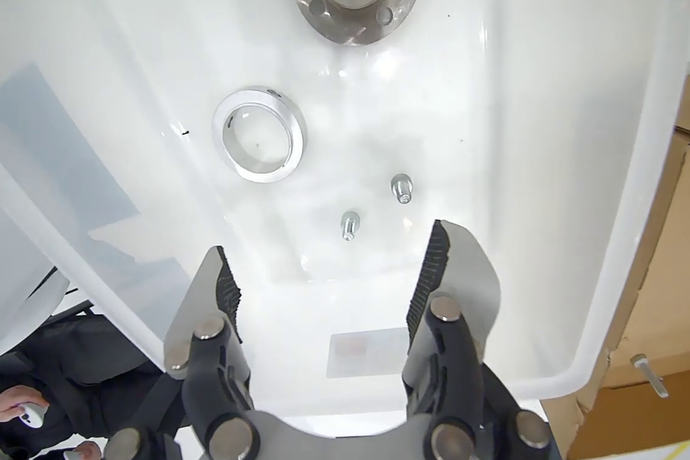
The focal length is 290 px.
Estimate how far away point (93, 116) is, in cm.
16.7
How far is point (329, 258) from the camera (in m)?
0.22
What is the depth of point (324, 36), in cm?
13.1
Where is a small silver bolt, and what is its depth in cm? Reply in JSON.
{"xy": [401, 185], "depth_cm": 17.4}
